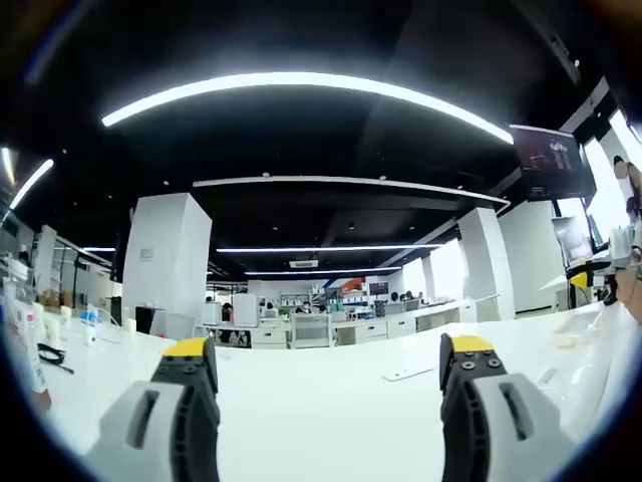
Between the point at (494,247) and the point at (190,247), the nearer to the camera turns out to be the point at (190,247).
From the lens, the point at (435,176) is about 3.14 metres away.
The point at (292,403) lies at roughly 0.33 metres from the camera.
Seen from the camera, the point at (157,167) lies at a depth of 2.25 metres.
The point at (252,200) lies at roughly 3.30 metres from the camera.
